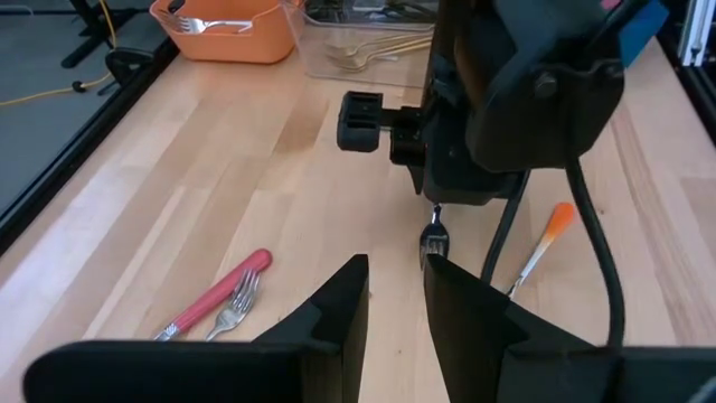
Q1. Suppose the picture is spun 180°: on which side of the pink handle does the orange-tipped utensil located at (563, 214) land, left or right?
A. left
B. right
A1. A

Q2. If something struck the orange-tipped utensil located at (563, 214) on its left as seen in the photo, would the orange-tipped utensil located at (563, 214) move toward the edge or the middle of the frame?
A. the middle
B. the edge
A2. B

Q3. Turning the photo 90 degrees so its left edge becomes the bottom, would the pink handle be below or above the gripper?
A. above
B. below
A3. B

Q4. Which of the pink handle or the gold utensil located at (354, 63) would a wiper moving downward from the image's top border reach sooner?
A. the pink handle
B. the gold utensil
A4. B

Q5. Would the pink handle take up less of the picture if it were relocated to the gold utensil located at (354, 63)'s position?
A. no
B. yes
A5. B

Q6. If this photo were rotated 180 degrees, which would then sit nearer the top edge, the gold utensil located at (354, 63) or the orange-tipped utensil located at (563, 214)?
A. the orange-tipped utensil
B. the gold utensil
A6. A

